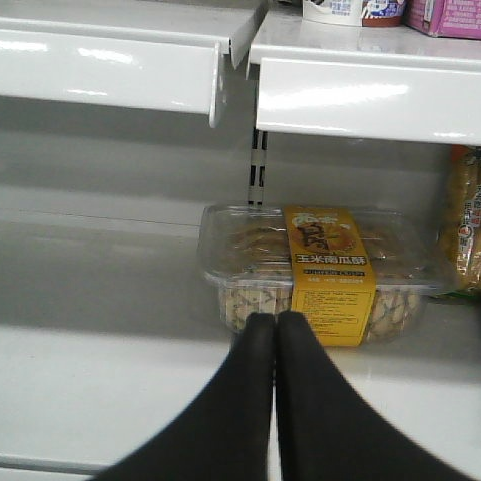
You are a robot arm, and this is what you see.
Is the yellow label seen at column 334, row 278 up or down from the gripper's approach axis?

down

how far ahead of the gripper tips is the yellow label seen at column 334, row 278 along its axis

288 mm

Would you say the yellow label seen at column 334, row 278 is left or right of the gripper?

right

